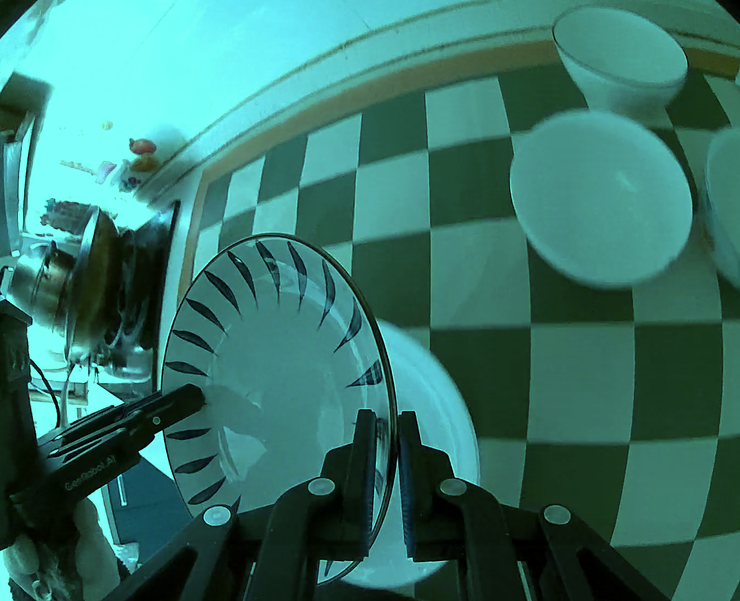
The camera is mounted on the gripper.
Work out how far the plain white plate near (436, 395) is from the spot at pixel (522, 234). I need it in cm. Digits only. 13.4
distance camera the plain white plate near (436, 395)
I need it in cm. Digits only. 19.4
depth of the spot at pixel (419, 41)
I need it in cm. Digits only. 29.9
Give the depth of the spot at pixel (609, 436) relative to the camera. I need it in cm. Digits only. 17.2
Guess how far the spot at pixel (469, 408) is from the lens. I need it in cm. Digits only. 22.8
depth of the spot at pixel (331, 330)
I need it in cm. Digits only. 15.4
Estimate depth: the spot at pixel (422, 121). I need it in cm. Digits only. 29.4
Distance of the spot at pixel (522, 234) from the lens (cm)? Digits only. 23.0
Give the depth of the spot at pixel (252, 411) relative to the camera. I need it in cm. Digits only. 18.1
